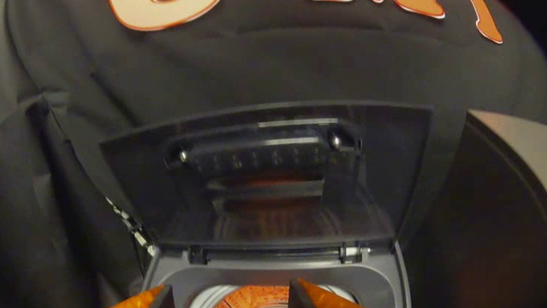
Checking: how far is the grey top-loading washing machine at 380,285 from my camera right now? Reply in plain English.
I'd estimate 0.254 m.
Checking: how far is pixel 49,162 from my camera right now? Reply in plain English.
I'd estimate 0.433 m.
Checking: how far is pixel 248,29 from my camera right now? Reply in plain English.
I'd estimate 0.447 m.
Checking: how far is pixel 57,118 from my camera right now? Reply in plain English.
I'd estimate 0.436 m.
Checking: how far is pixel 140,28 from my camera right now? Reply in plain English.
I'd estimate 0.430 m.
Checking: how far is pixel 40,268 from my camera right now? Reply in plain English.
I'd estimate 0.352 m.
